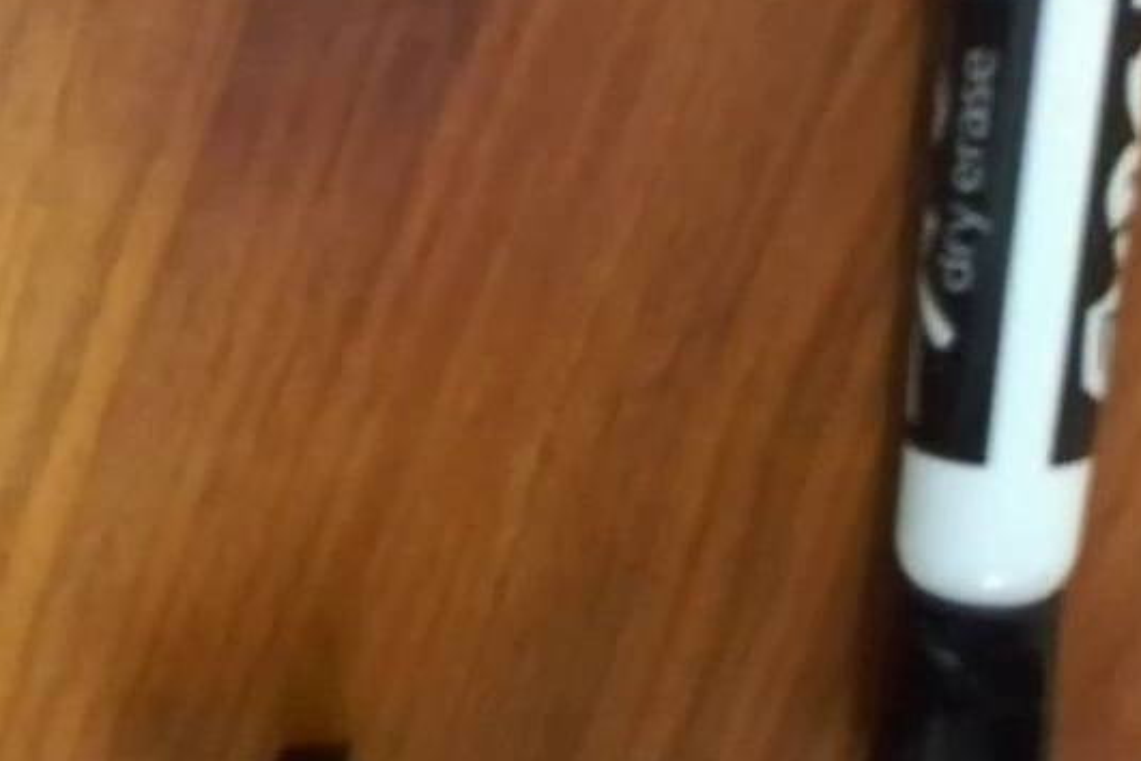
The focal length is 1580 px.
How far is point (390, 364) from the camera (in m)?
0.146
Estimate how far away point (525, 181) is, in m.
0.142
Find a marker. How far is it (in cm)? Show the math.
Pixel: (1030, 224)
Endpoints: (909, 326), (1110, 349)
Span in the image = √((1110 - 909)² + (349 - 326)²) = 202 px
Actual span ≈ 1.8 cm
Distance from the camera = focal length · actual span / span in the image = 1580 · 1.8 / 202 = 14.1 cm
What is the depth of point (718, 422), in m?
0.153
